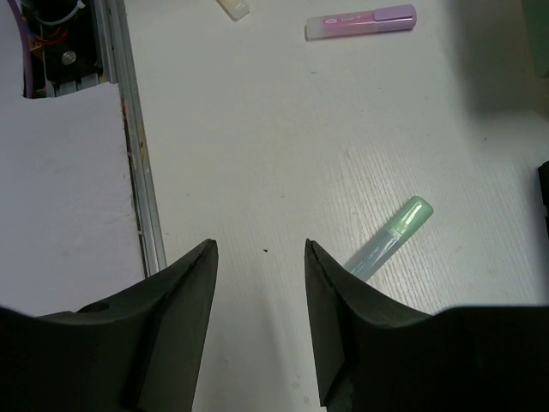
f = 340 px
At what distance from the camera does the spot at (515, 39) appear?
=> 34.6 centimeters
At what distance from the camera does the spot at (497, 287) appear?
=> 29.8 centimeters
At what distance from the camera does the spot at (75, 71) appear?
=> 40.8 centimeters
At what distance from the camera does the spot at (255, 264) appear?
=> 33.4 centimeters
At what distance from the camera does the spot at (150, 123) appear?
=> 38.8 centimeters
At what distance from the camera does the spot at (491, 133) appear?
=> 32.8 centimeters
